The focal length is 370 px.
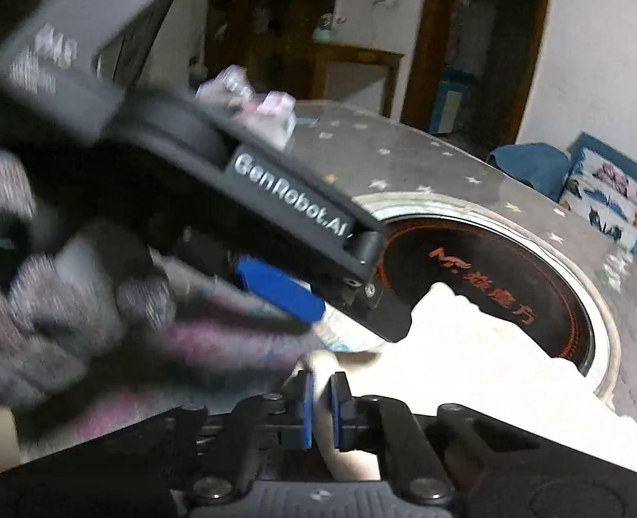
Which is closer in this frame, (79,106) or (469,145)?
(79,106)

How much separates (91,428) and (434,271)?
284mm

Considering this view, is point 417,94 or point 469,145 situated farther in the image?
point 469,145

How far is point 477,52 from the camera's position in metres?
3.296

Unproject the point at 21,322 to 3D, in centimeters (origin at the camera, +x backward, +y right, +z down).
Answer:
(-8.2, -8.9, 1.7)

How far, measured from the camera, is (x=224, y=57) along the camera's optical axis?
3.885 m

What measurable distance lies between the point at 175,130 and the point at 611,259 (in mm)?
544

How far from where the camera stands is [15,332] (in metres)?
0.083

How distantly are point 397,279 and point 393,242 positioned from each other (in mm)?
59

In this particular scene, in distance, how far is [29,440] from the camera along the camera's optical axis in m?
0.134

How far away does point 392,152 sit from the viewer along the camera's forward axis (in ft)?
1.835

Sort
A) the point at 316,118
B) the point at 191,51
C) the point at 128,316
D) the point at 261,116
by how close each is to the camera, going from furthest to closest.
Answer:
the point at 191,51
the point at 316,118
the point at 261,116
the point at 128,316

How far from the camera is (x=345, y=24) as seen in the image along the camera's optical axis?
254.8cm

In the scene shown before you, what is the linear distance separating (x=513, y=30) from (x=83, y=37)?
408.0 centimetres

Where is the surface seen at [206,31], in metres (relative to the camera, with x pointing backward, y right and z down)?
(-3.856, -1.399, -2.899)

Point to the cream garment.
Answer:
[469,370]

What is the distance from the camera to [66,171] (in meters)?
0.092

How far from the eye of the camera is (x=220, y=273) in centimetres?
18.2
